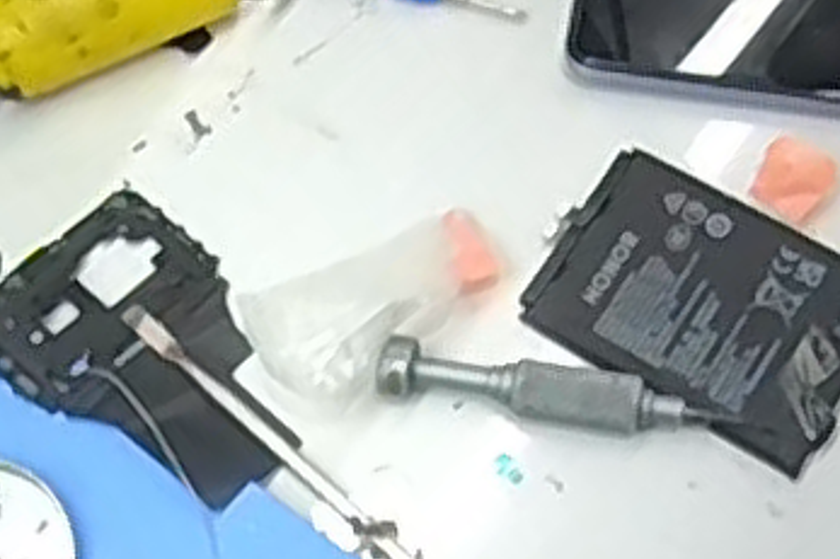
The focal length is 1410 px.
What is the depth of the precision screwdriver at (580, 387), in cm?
39.3
